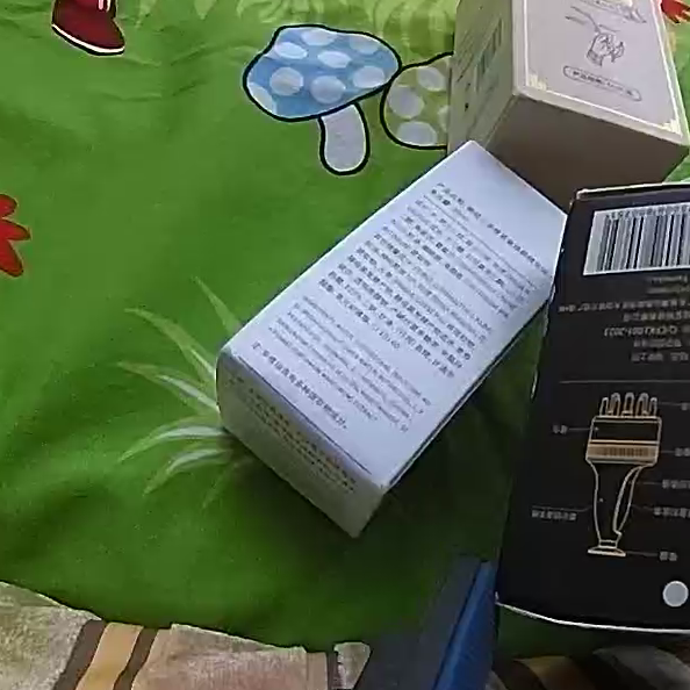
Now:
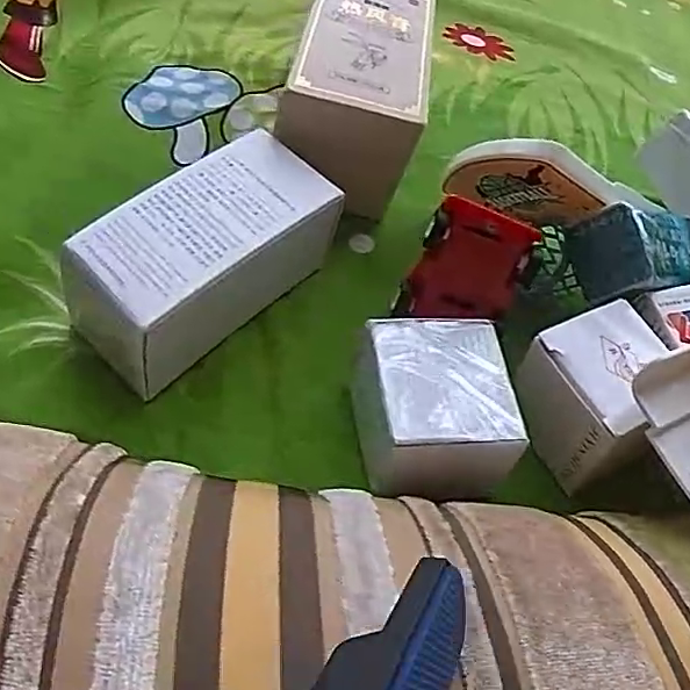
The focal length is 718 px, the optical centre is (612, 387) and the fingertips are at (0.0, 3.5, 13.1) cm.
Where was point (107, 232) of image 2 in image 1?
[291, 328]
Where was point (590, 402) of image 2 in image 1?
out of view
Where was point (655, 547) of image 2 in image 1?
out of view
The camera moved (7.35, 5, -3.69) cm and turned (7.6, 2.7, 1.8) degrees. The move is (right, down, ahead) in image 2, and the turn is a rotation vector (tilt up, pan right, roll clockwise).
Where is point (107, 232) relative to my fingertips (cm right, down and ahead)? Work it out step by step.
In image 1: (291, 328)
Lens distortion: too large to triangulate
Estimated depth ~ 15.9 cm
Right of the camera ~ -13.9 cm
Down from the camera ~ -4.3 cm
From the fingertips = (right, down, depth) - fingertips = (-13.9, -4.3, 15.9) - (0.0, 3.5, 13.1) = (-13.9, -7.8, 2.8) cm
If I closed now, would that point be between the fingertips? no
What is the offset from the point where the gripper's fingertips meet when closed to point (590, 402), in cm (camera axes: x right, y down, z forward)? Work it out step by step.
In image 1: out of view, so can't triangulate
Estimated depth ~ 20.7 cm
Right of the camera = (x - centre x) * depth / focal length = (590 - 612) * 20.7 / 718 = -0.6 cm
Down from the camera = (y - centre y) * depth / focal length = (402 - 387) * 20.7 / 718 = 0.4 cm
From the fingertips = (right, down, depth) - fingertips = (-0.6, 0.4, 20.7) - (0.0, 3.5, 13.1) = (-0.6, -3.1, 7.6) cm
If I closed now, would that point be between the fingertips? no
